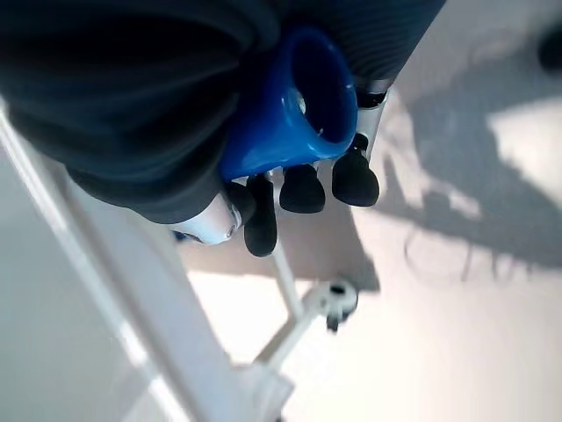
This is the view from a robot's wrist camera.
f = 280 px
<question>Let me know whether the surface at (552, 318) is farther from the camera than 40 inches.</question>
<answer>no</answer>
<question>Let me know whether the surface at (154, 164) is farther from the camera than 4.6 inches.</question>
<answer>no</answer>
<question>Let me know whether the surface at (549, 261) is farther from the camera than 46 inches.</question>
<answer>no</answer>
